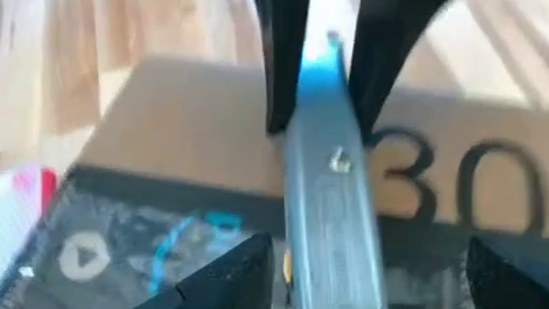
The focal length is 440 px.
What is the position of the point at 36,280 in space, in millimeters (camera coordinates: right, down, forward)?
(-83, 45, 161)

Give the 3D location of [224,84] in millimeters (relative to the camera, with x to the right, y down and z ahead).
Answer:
(-22, -32, 208)

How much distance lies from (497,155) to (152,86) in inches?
6.11

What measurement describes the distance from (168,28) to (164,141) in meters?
0.233

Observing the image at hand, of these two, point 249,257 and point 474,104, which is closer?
point 249,257

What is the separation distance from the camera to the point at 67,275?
0.161 metres

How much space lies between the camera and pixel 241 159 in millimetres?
183

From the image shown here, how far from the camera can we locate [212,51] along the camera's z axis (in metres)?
0.374

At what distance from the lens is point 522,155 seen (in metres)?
0.170

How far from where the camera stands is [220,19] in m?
0.397

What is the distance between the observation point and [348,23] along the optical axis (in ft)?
1.240

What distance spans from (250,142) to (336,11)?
0.243 m

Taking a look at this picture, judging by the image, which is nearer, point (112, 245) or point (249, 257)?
point (249, 257)

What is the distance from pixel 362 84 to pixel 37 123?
0.267 m

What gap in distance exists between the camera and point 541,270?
0.257 feet

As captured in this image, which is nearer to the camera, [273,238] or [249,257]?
[249,257]

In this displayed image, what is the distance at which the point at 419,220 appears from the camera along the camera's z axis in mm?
159

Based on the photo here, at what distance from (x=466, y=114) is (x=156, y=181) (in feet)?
0.435

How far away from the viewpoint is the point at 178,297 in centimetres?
7.2

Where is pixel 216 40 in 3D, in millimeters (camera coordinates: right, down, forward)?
(-47, -95, 382)

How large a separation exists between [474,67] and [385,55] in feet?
0.659
